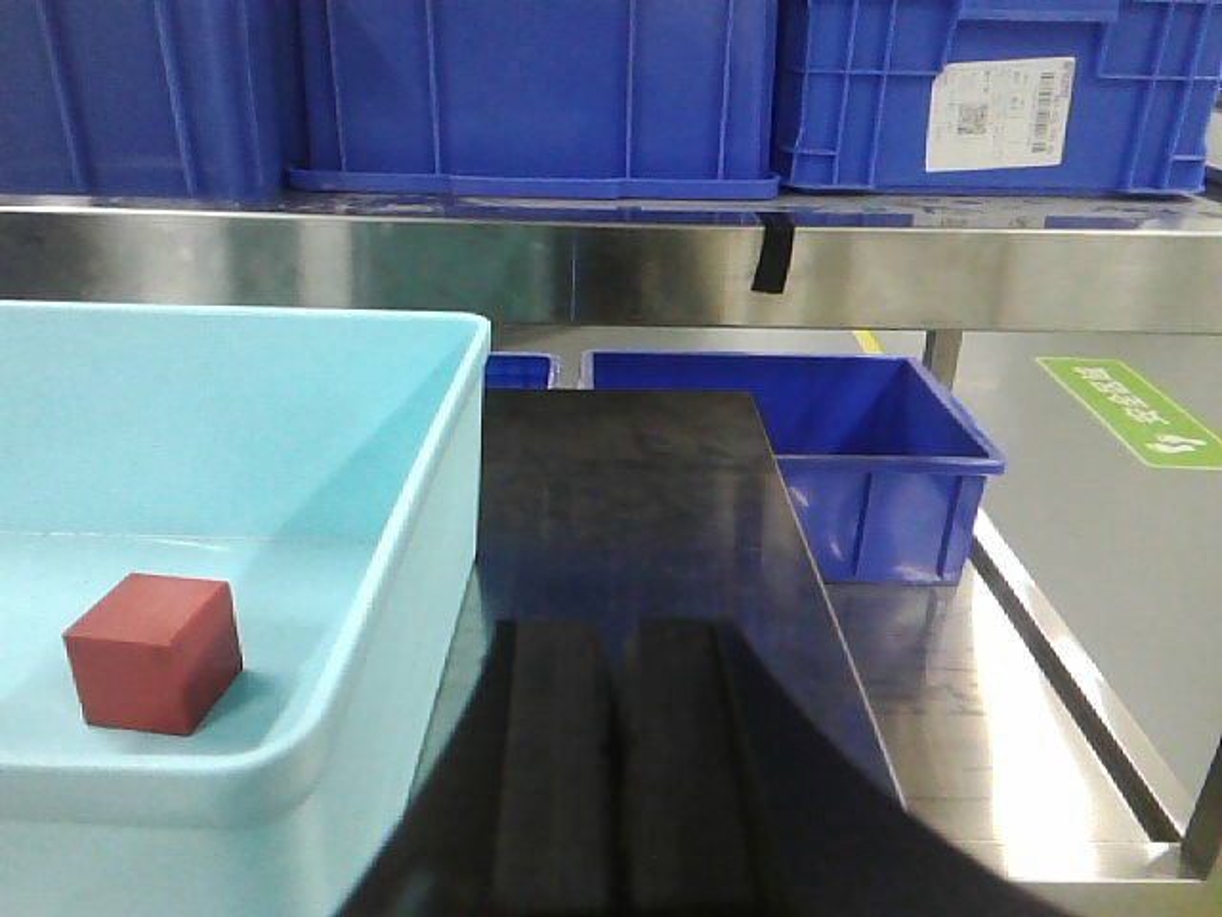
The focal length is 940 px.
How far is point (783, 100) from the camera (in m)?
0.690
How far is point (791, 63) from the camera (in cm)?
67.6
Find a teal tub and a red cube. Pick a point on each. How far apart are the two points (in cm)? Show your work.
Teal tub: pixel (413, 556), depth ~ 23.1 cm
Red cube: pixel (153, 654), depth ~ 27.7 cm
Difference in the image plane ~ 9.2 cm
Depth difference = 27.7 - 23.1 = 4.6 cm
Distance = sqrt(difference in the image plane**2 + depth difference**2) = sqrt(9.2**2 + 4.6**2) = 10.3 cm
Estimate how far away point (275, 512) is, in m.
0.387
